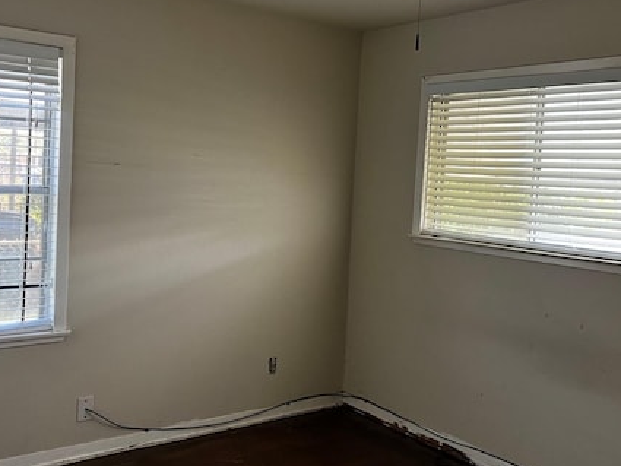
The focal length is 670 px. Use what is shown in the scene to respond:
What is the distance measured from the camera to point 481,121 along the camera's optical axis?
349 cm

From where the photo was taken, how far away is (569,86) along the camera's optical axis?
3083 millimetres

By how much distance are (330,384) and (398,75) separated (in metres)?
1.99

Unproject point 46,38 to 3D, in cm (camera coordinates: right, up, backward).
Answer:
(-122, 90, -311)

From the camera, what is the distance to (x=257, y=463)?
346 centimetres

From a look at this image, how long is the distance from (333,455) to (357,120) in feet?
6.52

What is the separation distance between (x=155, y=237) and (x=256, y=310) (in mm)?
776

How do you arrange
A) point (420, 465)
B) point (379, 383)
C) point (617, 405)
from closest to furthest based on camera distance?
point (617, 405) → point (420, 465) → point (379, 383)

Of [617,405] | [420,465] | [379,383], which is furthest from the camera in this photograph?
[379,383]

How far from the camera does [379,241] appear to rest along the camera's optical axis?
4124 mm

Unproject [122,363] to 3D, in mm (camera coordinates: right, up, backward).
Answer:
(-959, -660, -3506)

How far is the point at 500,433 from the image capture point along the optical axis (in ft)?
11.3

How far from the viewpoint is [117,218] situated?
3.40 m

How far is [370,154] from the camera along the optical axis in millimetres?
4160

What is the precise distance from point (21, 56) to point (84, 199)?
2.35 feet

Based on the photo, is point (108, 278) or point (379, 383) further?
point (379, 383)

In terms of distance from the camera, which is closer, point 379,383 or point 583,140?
point 583,140

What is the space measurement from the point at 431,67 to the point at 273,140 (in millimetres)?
994

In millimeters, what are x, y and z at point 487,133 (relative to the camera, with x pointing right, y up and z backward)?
(926, 520, -3467)

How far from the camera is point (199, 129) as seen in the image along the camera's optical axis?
3.61 meters

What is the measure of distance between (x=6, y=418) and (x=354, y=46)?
2799mm

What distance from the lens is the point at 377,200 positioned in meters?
4.12

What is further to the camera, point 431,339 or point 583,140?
point 431,339
